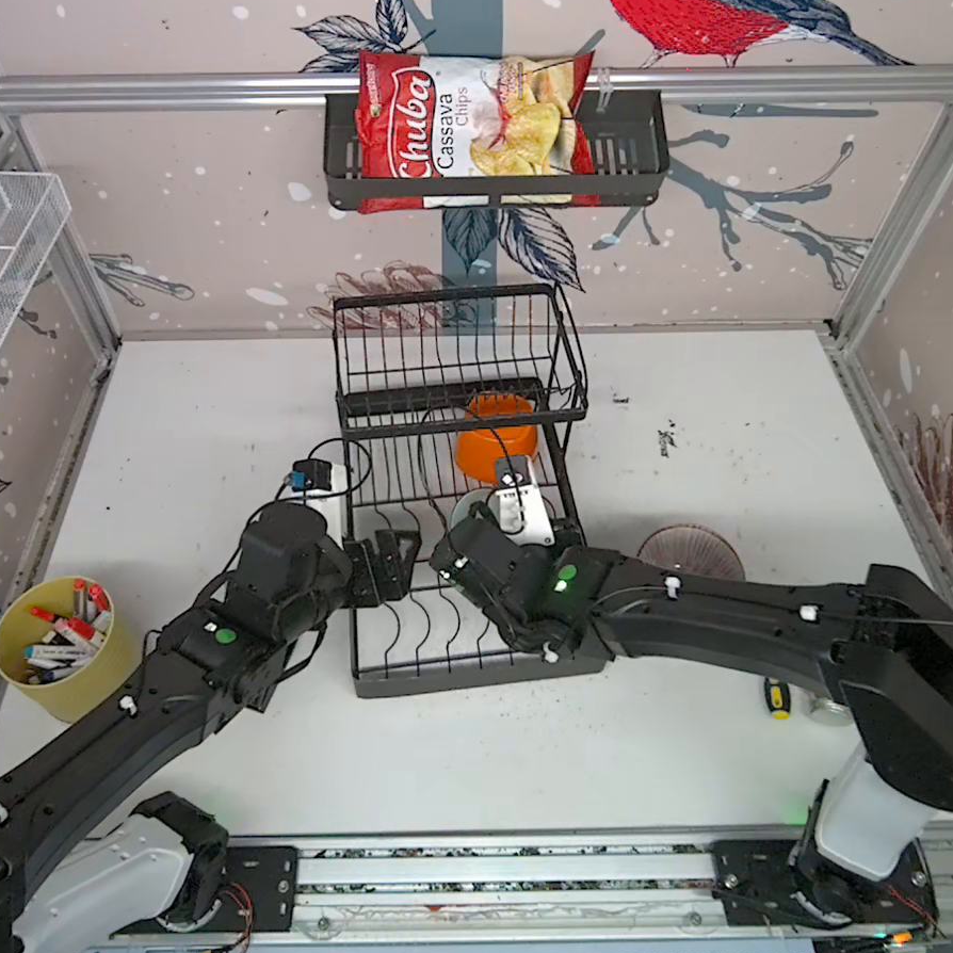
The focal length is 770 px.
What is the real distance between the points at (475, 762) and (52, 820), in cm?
48.6
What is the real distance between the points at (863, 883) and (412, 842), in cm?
40.4
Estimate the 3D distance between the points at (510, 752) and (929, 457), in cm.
71.6
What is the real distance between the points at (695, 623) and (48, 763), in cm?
42.8
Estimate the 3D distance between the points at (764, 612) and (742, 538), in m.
0.520
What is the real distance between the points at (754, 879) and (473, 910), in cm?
27.1
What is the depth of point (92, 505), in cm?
104.0
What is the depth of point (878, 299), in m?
1.191
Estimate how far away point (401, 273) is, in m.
1.204
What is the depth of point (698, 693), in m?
0.867
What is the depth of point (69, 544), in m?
1.011
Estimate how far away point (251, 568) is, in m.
0.621
